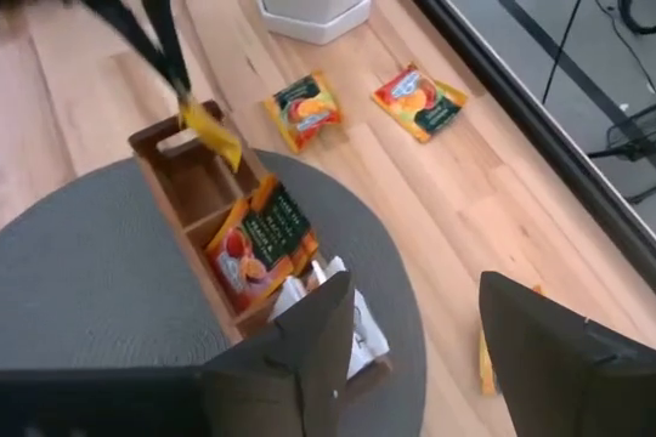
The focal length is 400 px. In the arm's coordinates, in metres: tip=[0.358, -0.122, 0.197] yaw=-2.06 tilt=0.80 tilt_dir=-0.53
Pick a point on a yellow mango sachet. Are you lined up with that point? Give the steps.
Yellow mango sachet: pixel (219, 138)
Going straight down, the gripper lands at: (388, 363)
Error right in the picture ≈ -0.113 m
Error up in the picture ≈ 0.125 m
Picture right, in the arm's axes = (cos(yaw), sin(yaw)) = (cos(-2.06), sin(-2.06)) = (-0.470, -0.883)
Picture up, in the arm's axes = (-sin(yaw), cos(yaw)) = (0.883, -0.470)
Move = error right · picture right + error up · picture up = -0.113 · (-0.470, -0.883) + 0.125 · (0.883, -0.470) = (0.163, 0.041) m
New position = tip + move = (0.358, -0.122) + (0.163, 0.041) = (0.521, -0.081) m
Distance to move = √(0.163² + 0.041²) = 0.168 m
Lined up (within 0.02 m)? 0.168 ≥ 0.02, so no
